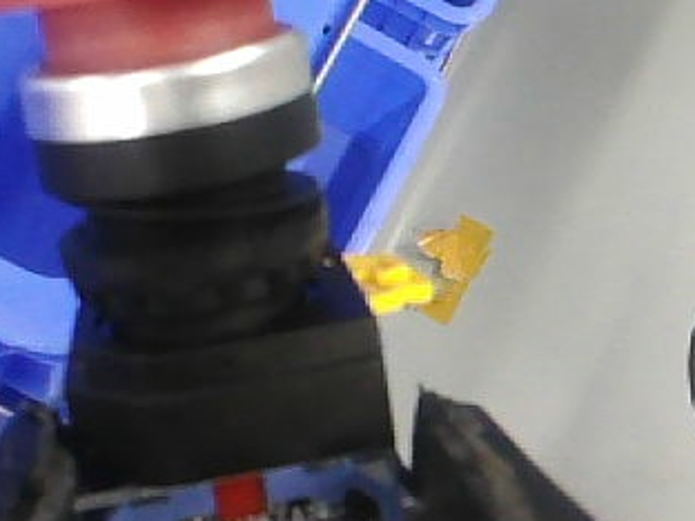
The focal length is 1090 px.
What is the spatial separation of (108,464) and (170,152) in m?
0.035

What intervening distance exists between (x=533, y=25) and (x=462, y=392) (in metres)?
0.467

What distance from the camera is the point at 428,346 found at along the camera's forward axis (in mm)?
1224

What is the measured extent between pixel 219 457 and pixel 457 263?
113.9 cm

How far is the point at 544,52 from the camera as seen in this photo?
1.350m

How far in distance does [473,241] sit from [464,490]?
1159 mm

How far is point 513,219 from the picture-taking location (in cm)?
127.8

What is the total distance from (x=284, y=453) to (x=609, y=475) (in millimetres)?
1138

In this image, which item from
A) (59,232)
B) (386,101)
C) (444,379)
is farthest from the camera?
(444,379)

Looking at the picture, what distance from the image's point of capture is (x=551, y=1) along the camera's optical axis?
137.4 cm

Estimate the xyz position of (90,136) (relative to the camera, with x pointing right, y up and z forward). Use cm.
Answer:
(-2.5, 1.2, 10.4)

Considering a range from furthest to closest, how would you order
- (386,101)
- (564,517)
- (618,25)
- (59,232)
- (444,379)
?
(618,25) → (444,379) → (386,101) → (59,232) → (564,517)

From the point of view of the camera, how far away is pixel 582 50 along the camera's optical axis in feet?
4.449

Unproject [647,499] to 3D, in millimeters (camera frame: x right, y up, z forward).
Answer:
(311, -250, 1195)

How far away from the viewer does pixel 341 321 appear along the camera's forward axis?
0.376 feet

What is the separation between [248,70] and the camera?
0.105 m

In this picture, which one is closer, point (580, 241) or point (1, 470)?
point (1, 470)

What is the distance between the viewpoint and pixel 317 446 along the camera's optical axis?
4.61 inches

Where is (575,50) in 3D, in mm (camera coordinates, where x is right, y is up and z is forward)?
(275, 255, 1355)

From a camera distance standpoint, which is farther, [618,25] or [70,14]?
[618,25]

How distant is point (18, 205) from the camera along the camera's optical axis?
38.8cm

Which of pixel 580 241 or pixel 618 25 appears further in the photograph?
pixel 618 25

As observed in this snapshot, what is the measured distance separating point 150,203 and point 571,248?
119.4 centimetres
